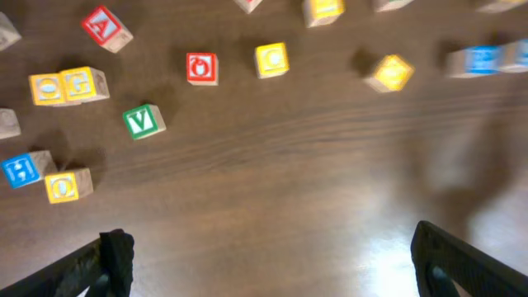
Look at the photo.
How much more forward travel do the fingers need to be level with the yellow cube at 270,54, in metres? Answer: Roughly 0.249 metres.
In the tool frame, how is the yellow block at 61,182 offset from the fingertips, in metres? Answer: In the end effector's frame, the offset from the fingertips to the yellow block at 61,182 is 0.225 metres to the left, 0.091 metres down and 0.176 metres forward.
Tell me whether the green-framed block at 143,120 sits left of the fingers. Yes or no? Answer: yes
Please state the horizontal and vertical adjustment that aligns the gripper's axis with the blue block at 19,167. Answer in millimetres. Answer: In the gripper's frame, pointing the fingers straight at the blue block at 19,167 calls for a shift of 265 millimetres to the left and 72 millimetres down.
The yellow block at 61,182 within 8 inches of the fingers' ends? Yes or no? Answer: no
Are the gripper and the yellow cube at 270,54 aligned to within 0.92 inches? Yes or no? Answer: no
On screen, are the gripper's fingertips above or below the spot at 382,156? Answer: In the 2D image, the gripper's fingertips are below the spot at 382,156.
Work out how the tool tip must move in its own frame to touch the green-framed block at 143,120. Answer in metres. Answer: You'd move 0.137 metres to the left, 0.032 metres down and 0.217 metres forward.
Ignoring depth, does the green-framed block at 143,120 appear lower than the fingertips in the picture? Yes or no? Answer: No.
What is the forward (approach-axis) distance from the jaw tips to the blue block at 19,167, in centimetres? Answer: Close to 17.7 centimetres.
